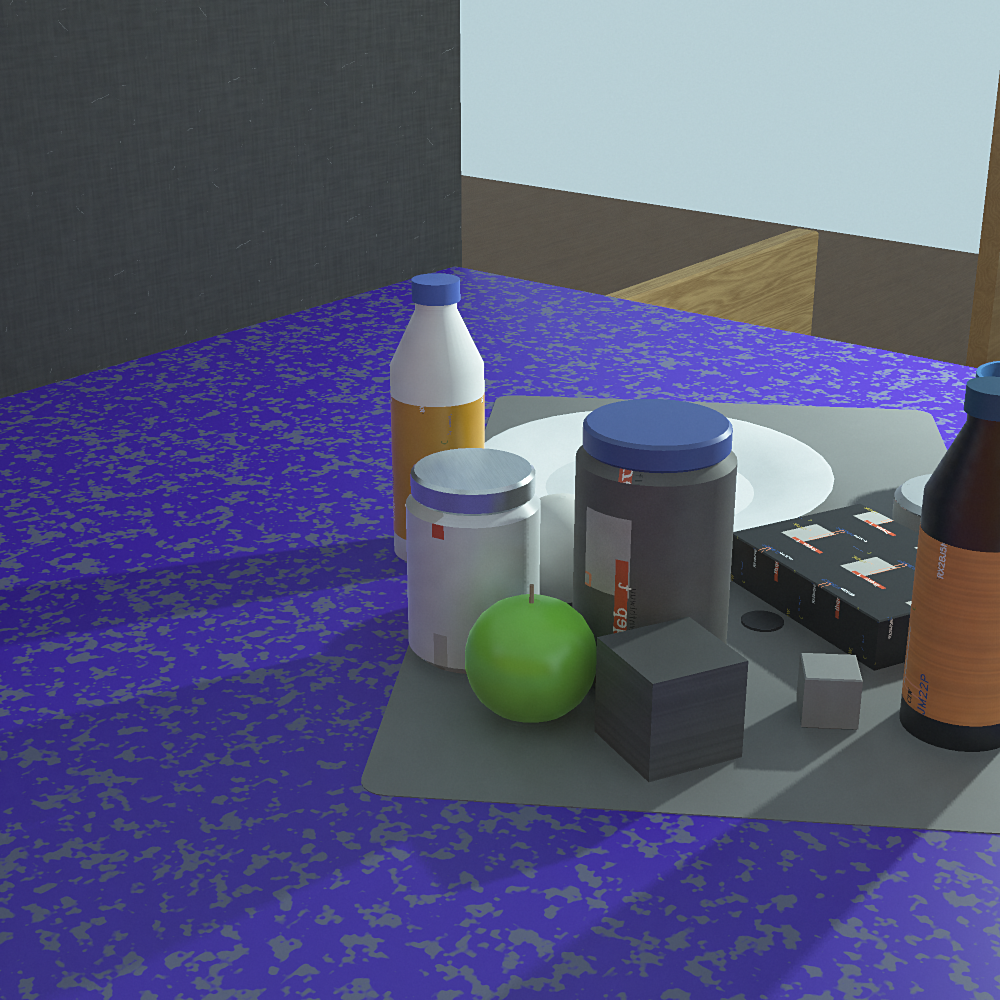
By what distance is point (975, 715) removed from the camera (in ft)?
2.659

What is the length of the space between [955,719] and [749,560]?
0.671ft

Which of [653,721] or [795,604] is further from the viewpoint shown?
[795,604]

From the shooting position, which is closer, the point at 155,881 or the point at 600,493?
the point at 155,881

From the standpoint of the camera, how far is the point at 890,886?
71.3cm

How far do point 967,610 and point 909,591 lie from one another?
0.432 ft

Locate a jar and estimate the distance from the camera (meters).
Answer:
(654, 516), 0.817 meters

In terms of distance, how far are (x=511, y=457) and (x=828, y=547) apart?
0.713 feet

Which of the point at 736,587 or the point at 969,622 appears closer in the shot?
the point at 969,622

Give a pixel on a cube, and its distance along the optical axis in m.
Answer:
[829,691], 0.831 m

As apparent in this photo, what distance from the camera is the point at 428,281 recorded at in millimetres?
984

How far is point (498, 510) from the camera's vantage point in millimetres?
858

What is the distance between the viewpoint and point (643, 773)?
31.28 inches

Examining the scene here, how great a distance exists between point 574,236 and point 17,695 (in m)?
5.075

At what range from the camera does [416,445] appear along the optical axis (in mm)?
1001

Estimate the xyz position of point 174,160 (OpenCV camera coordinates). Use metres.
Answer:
(-0.290, -0.303, 1.431)

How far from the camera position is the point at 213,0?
1.424 meters

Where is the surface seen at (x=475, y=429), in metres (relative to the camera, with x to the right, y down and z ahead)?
(-0.015, -0.044, 1.008)

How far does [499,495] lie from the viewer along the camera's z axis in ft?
2.805
